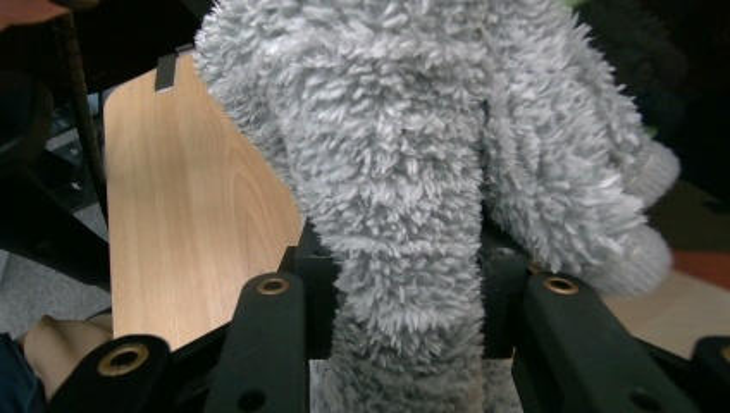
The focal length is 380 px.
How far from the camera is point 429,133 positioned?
6.9cm

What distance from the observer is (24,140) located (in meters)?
0.24

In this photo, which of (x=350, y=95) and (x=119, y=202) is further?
(x=119, y=202)

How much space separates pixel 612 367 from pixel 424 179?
4.1 centimetres

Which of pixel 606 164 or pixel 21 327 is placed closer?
pixel 606 164

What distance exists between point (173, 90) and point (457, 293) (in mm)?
392

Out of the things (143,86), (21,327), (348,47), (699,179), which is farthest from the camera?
(21,327)

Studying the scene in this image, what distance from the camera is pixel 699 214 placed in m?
0.23

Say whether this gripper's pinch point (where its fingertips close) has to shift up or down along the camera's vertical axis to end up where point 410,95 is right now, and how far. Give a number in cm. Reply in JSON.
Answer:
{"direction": "up", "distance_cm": 2.6}

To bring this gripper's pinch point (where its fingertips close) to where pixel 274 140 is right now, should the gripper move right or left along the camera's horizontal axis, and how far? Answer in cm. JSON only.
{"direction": "left", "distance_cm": 2.8}

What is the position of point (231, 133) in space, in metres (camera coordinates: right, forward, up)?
(-0.119, 0.336, 0.065)

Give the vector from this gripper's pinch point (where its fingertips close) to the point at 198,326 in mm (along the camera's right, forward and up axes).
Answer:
(-129, 158, -81)

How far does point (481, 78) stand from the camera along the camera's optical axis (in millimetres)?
68

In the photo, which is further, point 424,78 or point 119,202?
point 119,202

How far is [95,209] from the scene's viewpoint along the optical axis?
3.899ft

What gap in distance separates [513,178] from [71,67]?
323 millimetres

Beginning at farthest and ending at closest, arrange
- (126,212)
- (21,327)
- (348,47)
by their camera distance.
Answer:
(21,327), (126,212), (348,47)

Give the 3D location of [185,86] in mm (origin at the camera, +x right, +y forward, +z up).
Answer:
(-179, 373, 120)

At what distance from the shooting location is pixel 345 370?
80 mm

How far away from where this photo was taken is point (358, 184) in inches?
2.78

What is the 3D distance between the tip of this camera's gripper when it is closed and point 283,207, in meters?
0.20

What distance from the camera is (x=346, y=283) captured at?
7.5 centimetres

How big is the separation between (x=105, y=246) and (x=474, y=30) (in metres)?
0.46

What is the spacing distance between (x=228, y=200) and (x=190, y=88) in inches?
5.60

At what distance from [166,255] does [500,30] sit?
1.001ft

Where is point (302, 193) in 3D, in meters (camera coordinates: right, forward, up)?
(-0.013, 0.077, 0.003)

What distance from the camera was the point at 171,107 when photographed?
0.37 meters
